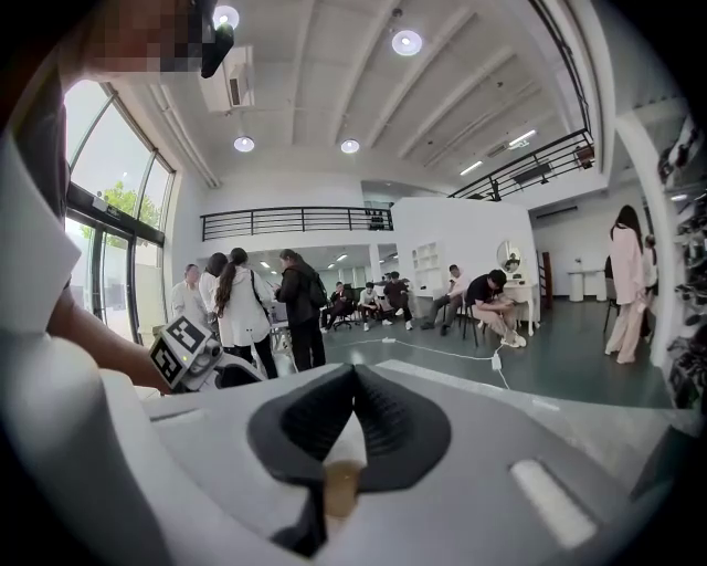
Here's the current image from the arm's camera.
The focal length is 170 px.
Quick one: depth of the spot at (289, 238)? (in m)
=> 4.587 metres
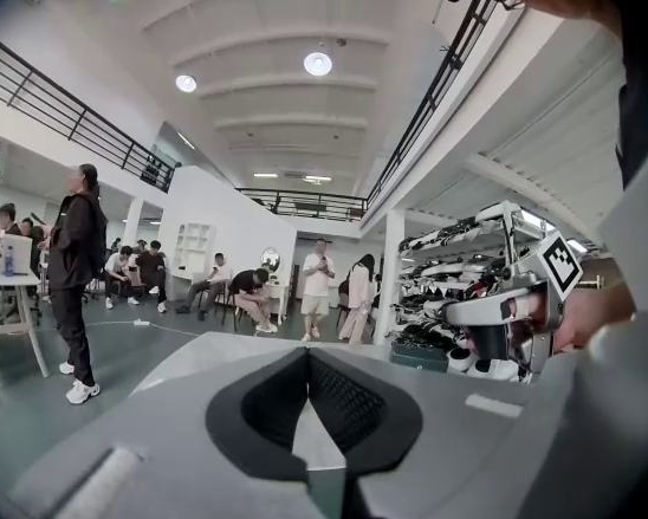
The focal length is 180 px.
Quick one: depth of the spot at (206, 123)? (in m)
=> 4.765 metres
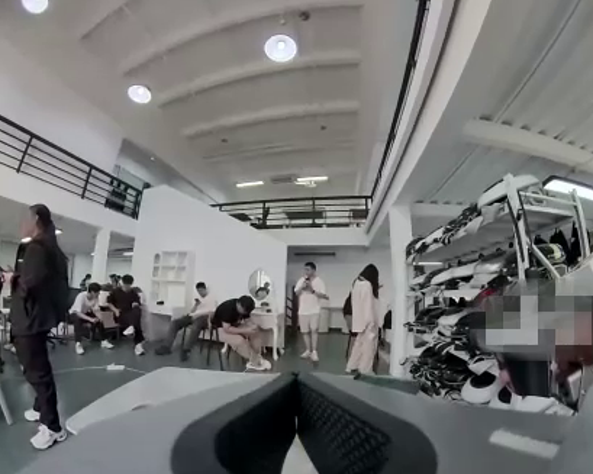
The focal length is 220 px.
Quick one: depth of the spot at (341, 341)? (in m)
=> 4.820 metres
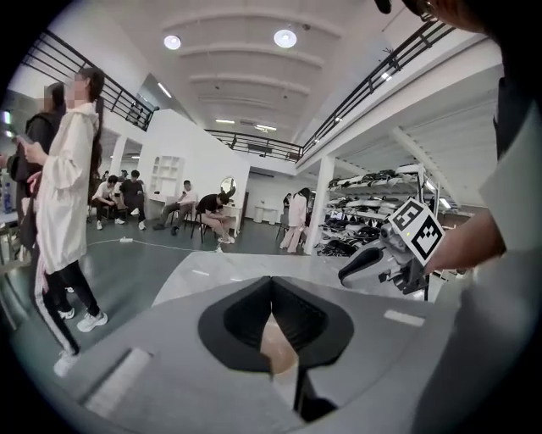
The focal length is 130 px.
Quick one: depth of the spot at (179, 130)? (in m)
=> 3.118 metres
